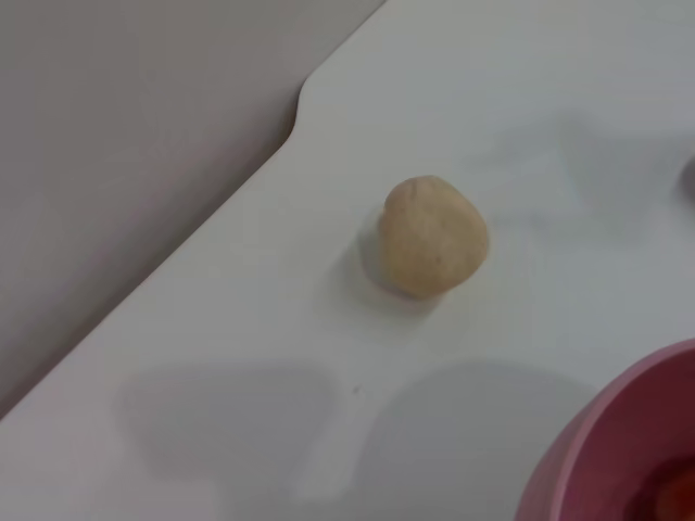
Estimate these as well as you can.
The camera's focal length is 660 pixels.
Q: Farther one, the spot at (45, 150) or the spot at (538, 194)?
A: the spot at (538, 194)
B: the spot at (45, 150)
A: A: the spot at (538, 194)
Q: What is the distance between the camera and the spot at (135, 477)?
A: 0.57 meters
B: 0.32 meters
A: B: 0.32 meters
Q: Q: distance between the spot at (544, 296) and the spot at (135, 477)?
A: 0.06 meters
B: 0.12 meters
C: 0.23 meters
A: C: 0.23 meters
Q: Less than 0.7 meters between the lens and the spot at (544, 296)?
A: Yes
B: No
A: A: Yes
